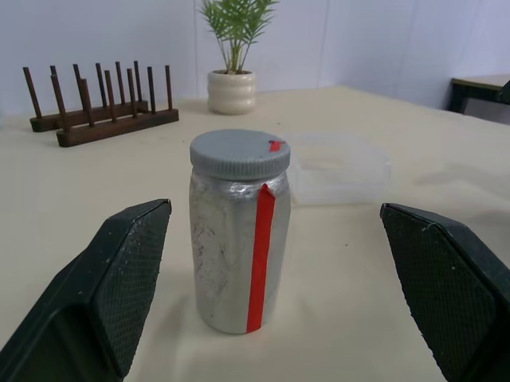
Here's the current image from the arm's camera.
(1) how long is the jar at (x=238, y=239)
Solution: About 10.7 centimeters
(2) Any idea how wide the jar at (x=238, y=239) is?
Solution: About 4.7 centimeters
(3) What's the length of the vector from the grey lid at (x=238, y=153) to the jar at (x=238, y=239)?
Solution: About 3.8 centimeters
